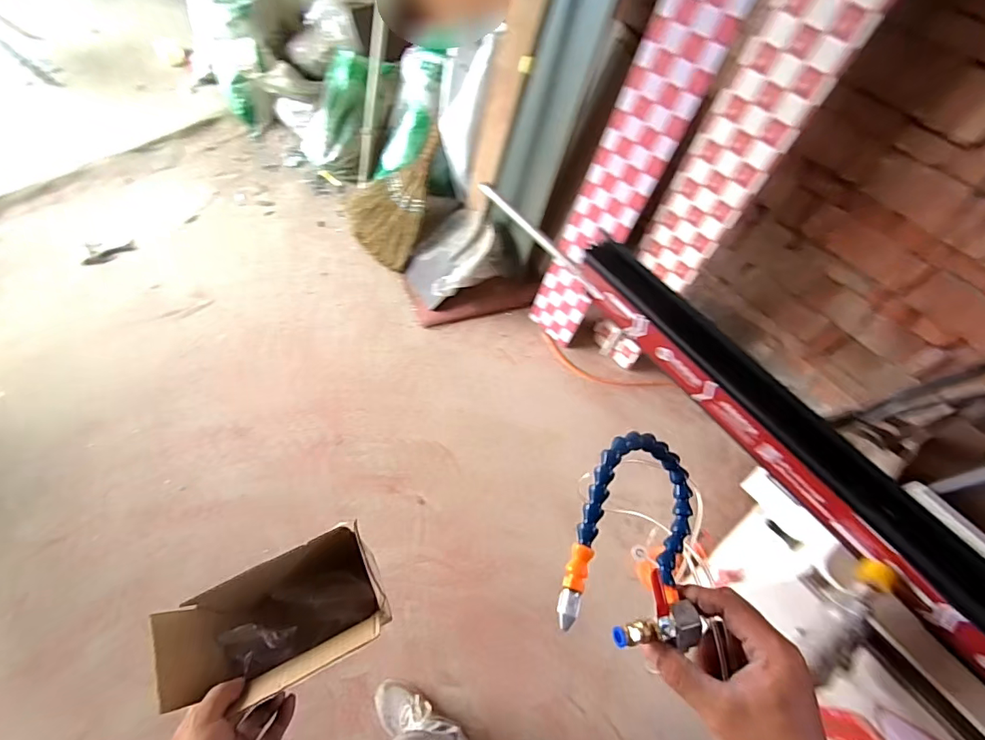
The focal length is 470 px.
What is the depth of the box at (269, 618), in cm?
52.4
